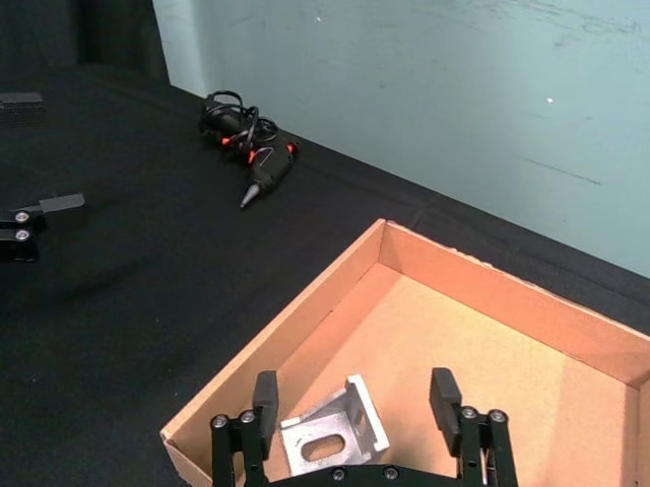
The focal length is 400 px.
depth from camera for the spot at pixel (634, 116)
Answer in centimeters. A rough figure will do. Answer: 50
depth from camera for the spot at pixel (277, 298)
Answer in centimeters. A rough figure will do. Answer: 28
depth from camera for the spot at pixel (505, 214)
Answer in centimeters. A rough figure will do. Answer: 67
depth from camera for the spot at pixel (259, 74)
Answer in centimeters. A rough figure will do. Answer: 85
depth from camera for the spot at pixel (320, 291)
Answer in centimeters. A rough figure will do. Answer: 25
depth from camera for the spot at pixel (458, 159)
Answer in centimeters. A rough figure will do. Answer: 67
